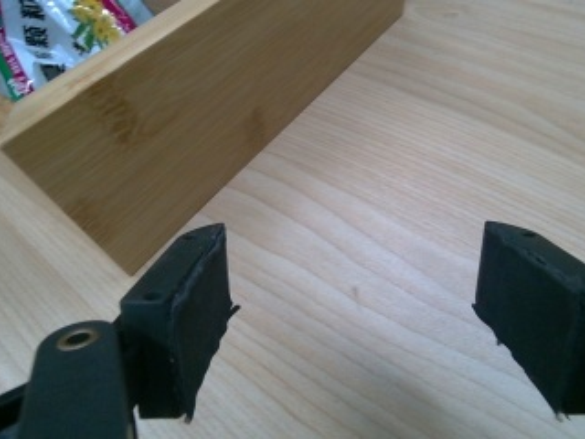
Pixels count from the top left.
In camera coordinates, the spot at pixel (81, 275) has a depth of 6.6 in.
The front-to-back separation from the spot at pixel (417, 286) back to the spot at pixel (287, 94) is 1.9 in.
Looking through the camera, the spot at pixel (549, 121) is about 7.3 in away.
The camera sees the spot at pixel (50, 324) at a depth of 6.2 in.
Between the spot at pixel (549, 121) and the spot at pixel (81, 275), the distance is 8.8 in.
